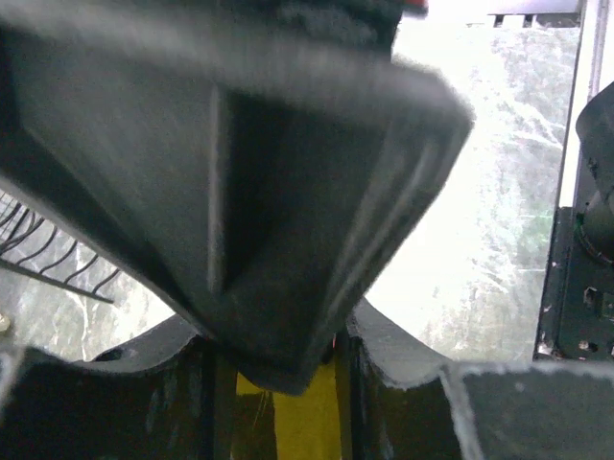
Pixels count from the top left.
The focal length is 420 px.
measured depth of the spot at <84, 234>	64 millimetres
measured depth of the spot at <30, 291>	447 millimetres
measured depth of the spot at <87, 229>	64 millimetres
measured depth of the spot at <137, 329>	387 millimetres
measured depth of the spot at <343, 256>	66 millimetres
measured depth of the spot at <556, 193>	334 millimetres
